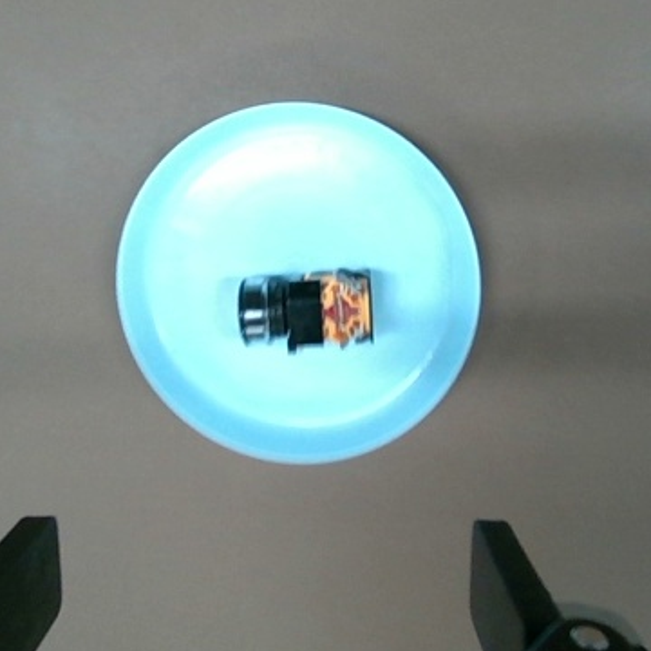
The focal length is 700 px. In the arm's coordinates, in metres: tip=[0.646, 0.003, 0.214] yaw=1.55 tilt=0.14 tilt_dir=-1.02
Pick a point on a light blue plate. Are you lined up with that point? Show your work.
Light blue plate: pixel (176, 214)
Going straight down, the gripper lands at: (337, 344)
Offset right in the picture: about -0.082 m
Offset up in the picture: about 0.070 m
Picture right, in the arm's axes = (cos(yaw), sin(yaw)) = (cos(1.55), sin(1.55)) = (0.021, 1.000)
Picture up, in the arm's axes = (-sin(yaw), cos(yaw)) = (-1.000, 0.021)
Move = offset right * picture right + offset up * picture up = -0.082 * (0.021, 1.000) + 0.070 * (-1.000, 0.021) = (-0.072, -0.081) m
Target = tip + move = (0.646, 0.003) + (-0.072, -0.081) = (0.574, -0.078) m
Distance to move = sqrt((-0.072)^2 + (-0.081)^2) = 0.108 m
Lined up (within 0.02 m)? 0.108 >= 0.02, so no
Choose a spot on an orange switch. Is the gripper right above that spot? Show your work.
Orange switch: pixel (308, 311)
Going straight down, the gripper lands at: (337, 344)
Offset right in the picture: about -0.011 m
Offset up in the picture: about 0.023 m
Picture right, in the arm's axes = (cos(yaw), sin(yaw)) = (cos(1.55), sin(1.55)) = (0.021, 1.000)
Picture up, in the arm's axes = (-sin(yaw), cos(yaw)) = (-1.000, 0.021)
Move = offset right * picture right + offset up * picture up = -0.011 * (0.021, 1.000) + 0.023 * (-1.000, 0.021) = (-0.023, -0.011) m
Target = tip + move = (0.646, 0.003) + (-0.023, -0.011) = (0.623, -0.008) m
Distance to move = sqrt((-0.023)^2 + (-0.011)^2) = 0.025 m
Lined up (within 0.02 m)? 0.025 >= 0.02, so no
